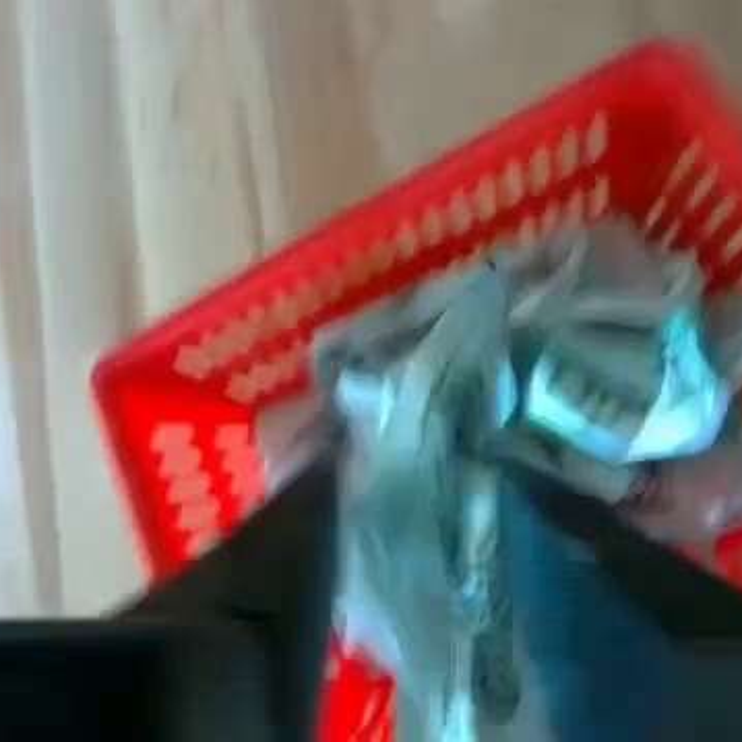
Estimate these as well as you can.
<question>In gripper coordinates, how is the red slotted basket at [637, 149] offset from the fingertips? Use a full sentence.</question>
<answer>Move the gripper 4.7 centimetres right, 5.2 centimetres up and 5.3 centimetres forward.</answer>
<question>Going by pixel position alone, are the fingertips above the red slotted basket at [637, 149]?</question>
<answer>No.</answer>
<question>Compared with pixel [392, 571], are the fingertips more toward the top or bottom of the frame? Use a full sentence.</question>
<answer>The fingertips are closer to the top edge than pixel [392, 571].</answer>
